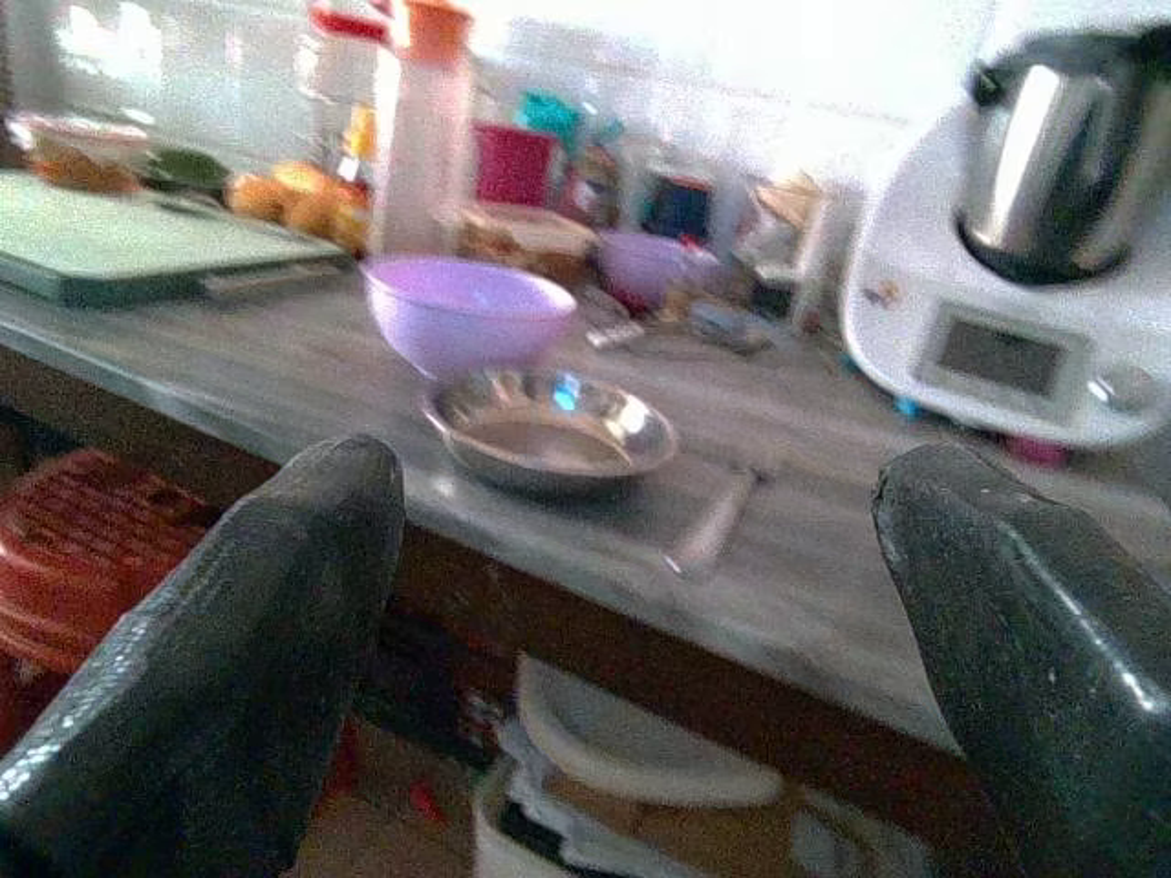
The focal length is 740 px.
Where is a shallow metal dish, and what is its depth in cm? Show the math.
Position in the image: (531, 430)
Edges: (437, 427), (676, 437)
Size in the image = sqrt((676 - 437)**2 + (437 - 427)**2) = 239 px
Actual size ~ 12.6 cm
Depth = focal length * actual size / size in the image = 740 * 12.6 / 239 = 39.0 cm
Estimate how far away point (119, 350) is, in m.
0.45
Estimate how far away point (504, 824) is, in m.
0.74
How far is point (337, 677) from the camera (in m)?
0.08
